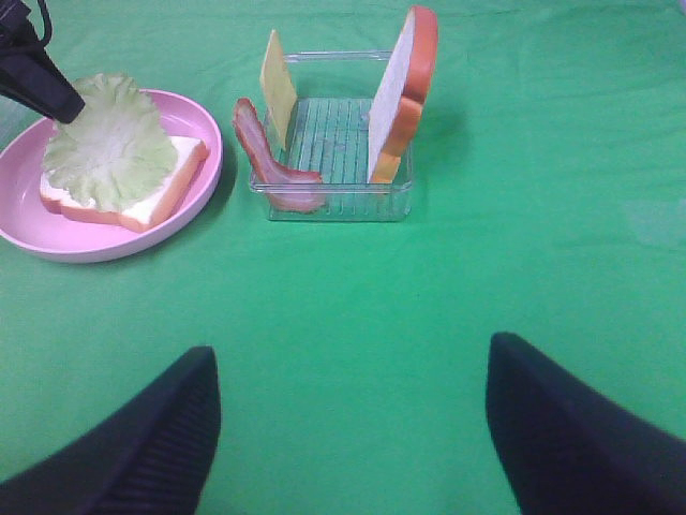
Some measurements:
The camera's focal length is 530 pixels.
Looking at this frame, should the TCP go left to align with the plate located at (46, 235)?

Yes

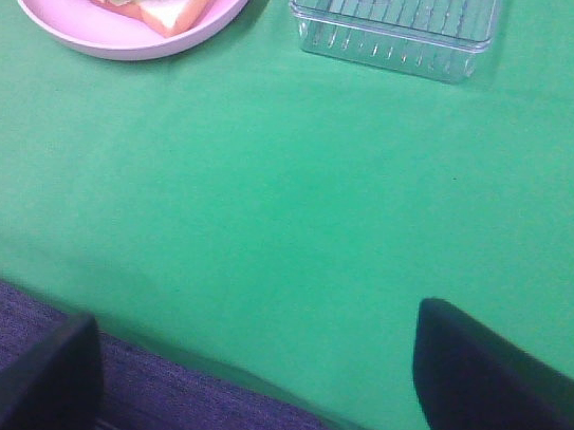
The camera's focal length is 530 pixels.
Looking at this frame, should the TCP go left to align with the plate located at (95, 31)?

Yes

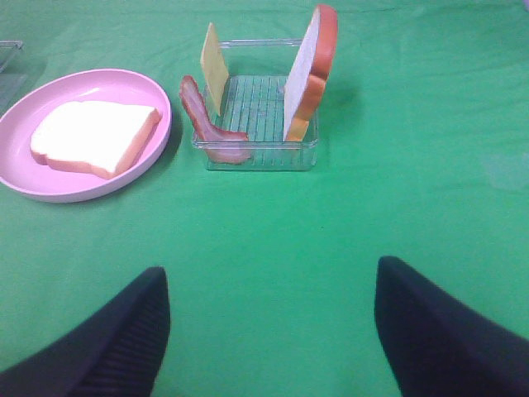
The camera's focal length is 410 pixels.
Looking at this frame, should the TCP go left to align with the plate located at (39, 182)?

Yes

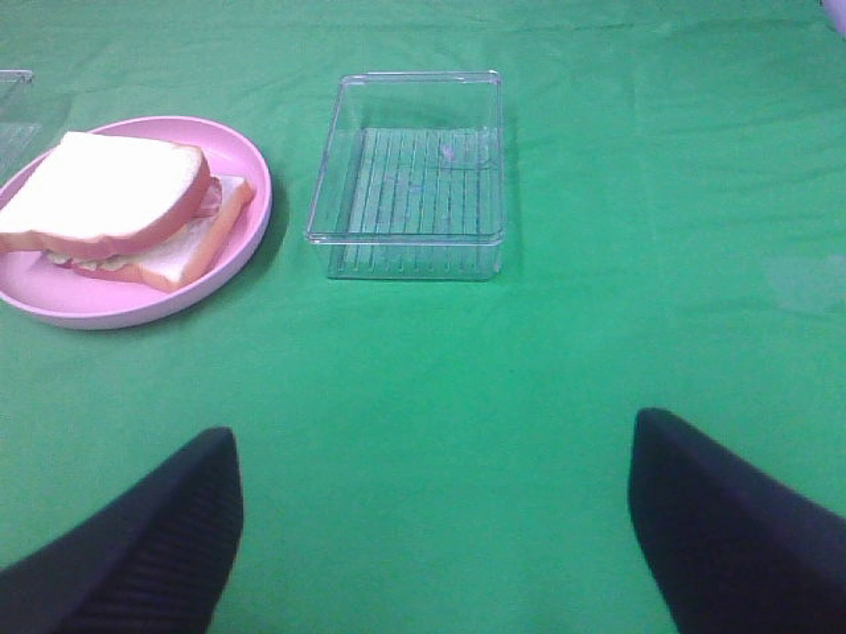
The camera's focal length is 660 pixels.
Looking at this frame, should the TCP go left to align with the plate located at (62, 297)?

Yes

